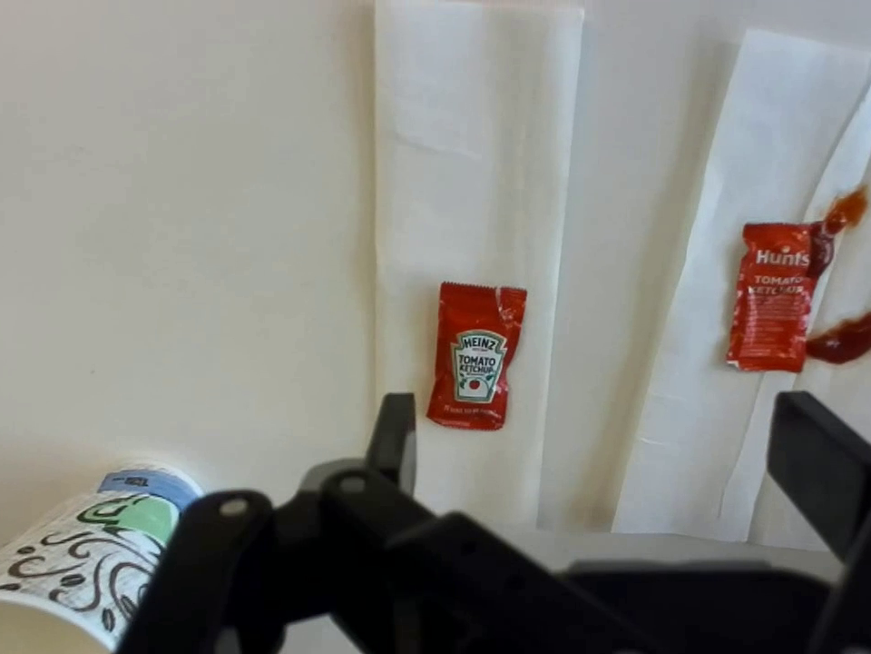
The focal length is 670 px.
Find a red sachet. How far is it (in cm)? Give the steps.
Location: (481, 310)
Edges: (469, 429), (483, 287)
Size in pixels = √((483 − 469)² + (429 − 287)²) = 143 px
Real size ≈ 7.0 cm
Depth = focal length × real size / size in pixels = 670 × 7.0 / 143 = 32.8 cm
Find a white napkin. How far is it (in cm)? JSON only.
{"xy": [477, 62], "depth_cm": 26.9}
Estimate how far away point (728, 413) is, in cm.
32.1
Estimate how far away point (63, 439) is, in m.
0.316
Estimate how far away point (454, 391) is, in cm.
31.1
